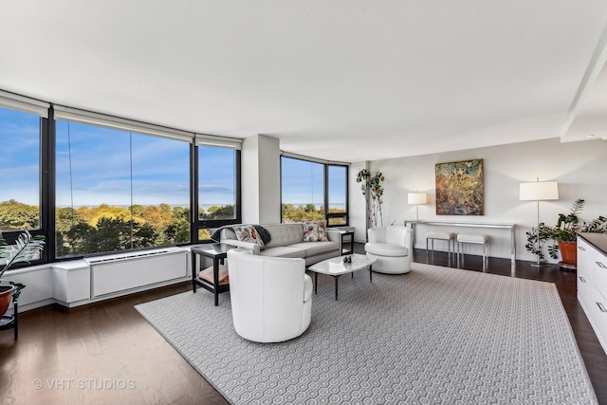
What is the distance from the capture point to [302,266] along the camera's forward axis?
7.77 ft

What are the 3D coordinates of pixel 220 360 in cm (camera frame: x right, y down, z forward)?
(-66, 127, 218)

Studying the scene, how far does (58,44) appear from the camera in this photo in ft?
6.97

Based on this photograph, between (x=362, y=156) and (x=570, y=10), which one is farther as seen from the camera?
(x=362, y=156)

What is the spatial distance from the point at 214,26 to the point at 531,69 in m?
2.79

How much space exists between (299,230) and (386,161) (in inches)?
152

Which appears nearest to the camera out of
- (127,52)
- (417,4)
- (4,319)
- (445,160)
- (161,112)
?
(417,4)

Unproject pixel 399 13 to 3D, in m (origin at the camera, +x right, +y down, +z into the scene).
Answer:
(0.63, -1.23, 1.77)

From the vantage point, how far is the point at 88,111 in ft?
12.1

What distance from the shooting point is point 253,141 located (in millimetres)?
5070

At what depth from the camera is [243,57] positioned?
7.61 ft

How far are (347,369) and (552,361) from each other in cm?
160

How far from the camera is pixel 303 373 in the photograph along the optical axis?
6.56 ft

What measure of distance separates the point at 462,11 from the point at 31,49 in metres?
3.26

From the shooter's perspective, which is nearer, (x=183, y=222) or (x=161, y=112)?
(x=161, y=112)

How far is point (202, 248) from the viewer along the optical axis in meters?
3.97

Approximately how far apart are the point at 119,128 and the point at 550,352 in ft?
18.1

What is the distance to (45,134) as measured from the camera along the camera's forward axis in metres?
3.43

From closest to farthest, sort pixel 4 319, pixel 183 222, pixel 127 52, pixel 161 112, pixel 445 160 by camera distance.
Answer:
pixel 127 52 → pixel 4 319 → pixel 161 112 → pixel 183 222 → pixel 445 160

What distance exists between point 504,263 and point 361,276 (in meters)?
3.12

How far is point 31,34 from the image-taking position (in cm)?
200

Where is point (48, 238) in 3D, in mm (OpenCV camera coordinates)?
(-3215, 455, 3436)

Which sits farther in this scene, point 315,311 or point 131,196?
point 131,196
